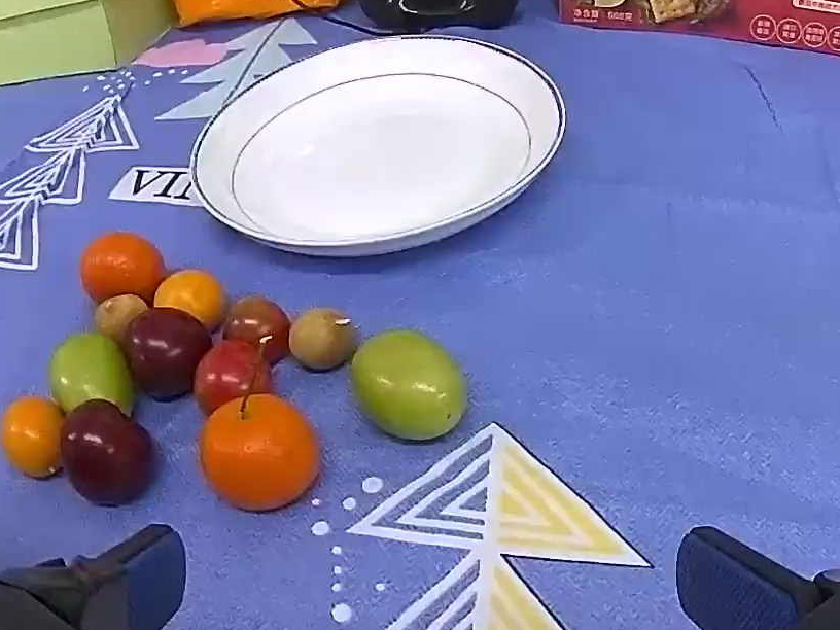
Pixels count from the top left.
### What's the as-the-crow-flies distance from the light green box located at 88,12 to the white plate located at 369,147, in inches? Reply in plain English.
Straight line: 11.2 inches.

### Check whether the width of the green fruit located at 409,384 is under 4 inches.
yes

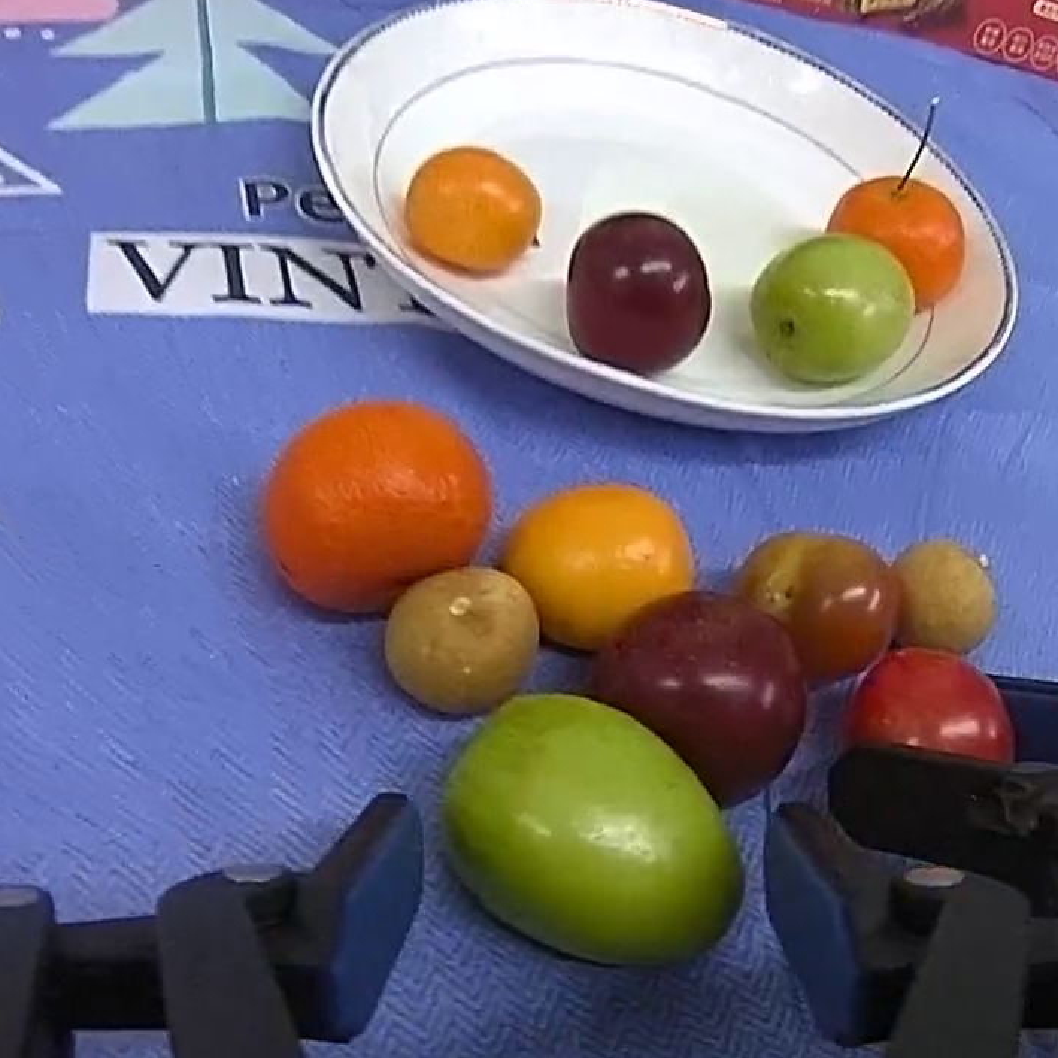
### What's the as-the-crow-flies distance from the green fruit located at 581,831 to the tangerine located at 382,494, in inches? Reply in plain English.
Straight line: 2.7 inches.

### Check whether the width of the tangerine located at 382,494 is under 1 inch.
no

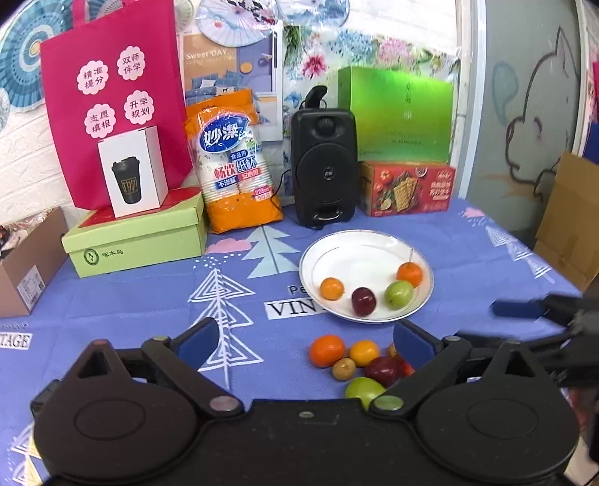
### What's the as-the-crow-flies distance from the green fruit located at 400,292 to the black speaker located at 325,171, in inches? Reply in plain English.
Straight line: 10.2 inches.

